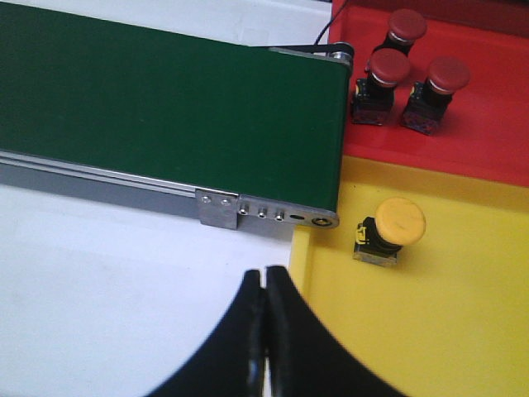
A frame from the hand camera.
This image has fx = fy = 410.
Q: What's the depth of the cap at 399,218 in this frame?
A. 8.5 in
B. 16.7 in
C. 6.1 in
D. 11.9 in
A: D. 11.9 in
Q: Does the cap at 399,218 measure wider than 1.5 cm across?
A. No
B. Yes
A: B. Yes
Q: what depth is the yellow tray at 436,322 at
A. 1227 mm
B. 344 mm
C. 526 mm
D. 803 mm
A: B. 344 mm
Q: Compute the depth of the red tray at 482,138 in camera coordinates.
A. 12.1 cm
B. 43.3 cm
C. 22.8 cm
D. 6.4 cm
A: B. 43.3 cm
